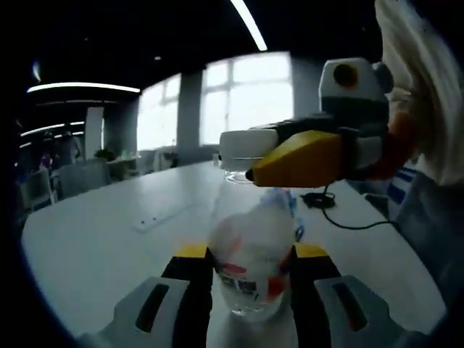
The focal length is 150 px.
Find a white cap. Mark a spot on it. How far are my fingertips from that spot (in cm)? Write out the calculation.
Where the fingertips would meet: at (243, 238), depth ≈ 12.4 cm
White cap: at (242, 148), depth ≈ 7.1 cm
Forward = object depth - fingertip depth = 7.1 - 12.4 = -5.3 cm
Right of the fingertips ≈ 0.1 cm
Down from the fingertips ≈ -6.5 cm
Distance = √(forward² + right² + down²) = √((-5.3)² + 0.1² + (-6.5)²) = 8.4 cm
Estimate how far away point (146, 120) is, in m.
3.275
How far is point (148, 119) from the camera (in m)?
3.239
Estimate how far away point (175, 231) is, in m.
0.282
